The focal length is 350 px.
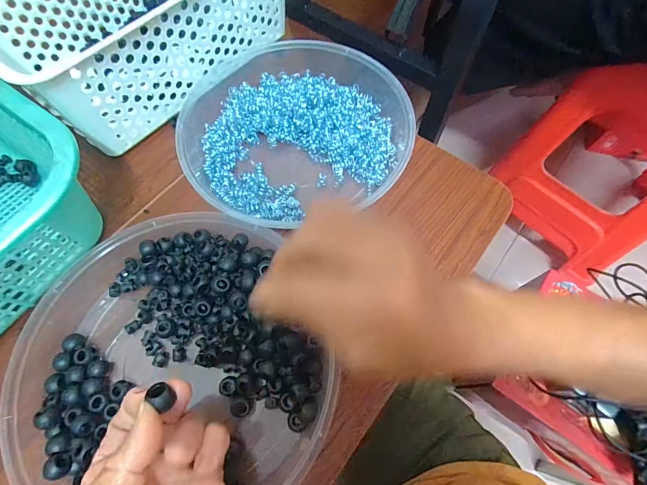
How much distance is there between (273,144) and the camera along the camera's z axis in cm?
37.2

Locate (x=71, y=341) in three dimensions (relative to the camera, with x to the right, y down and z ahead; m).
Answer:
(-0.203, 0.080, 0.277)

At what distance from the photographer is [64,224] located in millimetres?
281

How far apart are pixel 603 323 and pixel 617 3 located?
546mm

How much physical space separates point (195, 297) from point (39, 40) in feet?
1.297

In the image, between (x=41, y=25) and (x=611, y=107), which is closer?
(x=41, y=25)

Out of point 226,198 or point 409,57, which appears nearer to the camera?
point 226,198

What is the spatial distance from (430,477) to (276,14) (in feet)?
1.738

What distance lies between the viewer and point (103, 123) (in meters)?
0.330

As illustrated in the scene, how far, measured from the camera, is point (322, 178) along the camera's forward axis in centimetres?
34.8

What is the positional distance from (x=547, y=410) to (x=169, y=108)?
588 millimetres

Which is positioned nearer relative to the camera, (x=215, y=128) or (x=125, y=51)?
(x=125, y=51)

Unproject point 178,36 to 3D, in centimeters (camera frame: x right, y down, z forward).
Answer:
(-14.1, -20.0, 33.5)

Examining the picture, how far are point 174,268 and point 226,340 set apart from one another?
7.5 centimetres

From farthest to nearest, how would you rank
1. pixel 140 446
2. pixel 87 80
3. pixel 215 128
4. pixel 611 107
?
pixel 611 107, pixel 215 128, pixel 87 80, pixel 140 446

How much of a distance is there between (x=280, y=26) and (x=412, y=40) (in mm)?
175

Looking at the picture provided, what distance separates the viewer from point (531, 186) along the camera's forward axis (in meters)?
0.790

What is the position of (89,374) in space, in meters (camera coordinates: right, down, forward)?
(-0.181, 0.102, 0.267)

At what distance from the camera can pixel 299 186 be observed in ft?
1.148

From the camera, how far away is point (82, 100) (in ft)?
0.991

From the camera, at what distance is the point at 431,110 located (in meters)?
0.498

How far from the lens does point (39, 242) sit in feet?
0.863

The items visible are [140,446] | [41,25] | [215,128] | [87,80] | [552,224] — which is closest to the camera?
[140,446]
